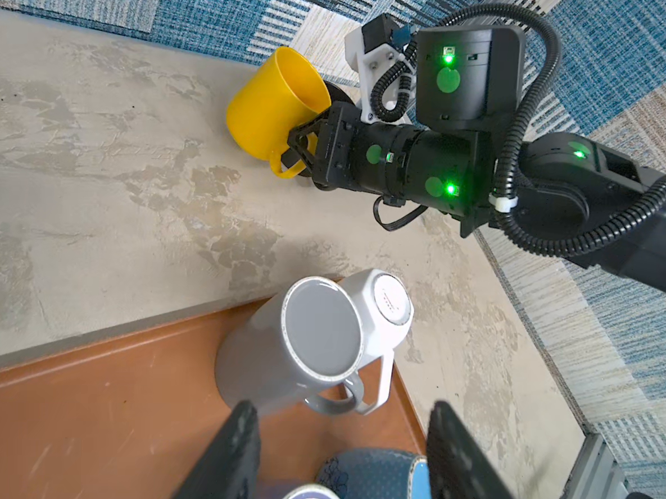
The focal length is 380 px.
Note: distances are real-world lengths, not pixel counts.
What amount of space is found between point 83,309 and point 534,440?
598 millimetres

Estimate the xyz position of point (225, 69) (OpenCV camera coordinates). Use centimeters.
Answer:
(-15.4, -24.4, 52.6)

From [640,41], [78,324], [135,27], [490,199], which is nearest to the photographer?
[490,199]

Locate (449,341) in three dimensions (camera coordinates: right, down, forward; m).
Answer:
(0.168, 0.122, 0.557)

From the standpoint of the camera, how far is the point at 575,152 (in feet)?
0.777

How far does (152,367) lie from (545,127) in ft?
2.318

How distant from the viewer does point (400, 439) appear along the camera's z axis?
43.3cm

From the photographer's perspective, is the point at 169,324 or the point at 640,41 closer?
the point at 169,324

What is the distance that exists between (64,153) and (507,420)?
62.0 cm

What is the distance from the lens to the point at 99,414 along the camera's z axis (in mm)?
290

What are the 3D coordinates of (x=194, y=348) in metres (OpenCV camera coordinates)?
(-0.120, 0.078, 0.345)

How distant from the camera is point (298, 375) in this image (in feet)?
0.888

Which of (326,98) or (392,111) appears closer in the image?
(392,111)

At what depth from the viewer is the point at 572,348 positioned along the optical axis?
2.283ft

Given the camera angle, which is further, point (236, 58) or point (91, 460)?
point (236, 58)

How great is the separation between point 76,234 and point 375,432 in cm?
33.5

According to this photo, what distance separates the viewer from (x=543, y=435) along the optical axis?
59.3 cm

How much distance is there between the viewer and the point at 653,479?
0.644 meters

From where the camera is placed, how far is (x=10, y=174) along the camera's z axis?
31.9cm

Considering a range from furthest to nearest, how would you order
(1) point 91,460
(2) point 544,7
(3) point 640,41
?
(2) point 544,7 → (3) point 640,41 → (1) point 91,460

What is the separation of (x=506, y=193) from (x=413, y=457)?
0.655 ft

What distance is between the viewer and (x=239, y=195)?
1.465 feet

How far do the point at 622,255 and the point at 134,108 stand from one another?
46.4 centimetres
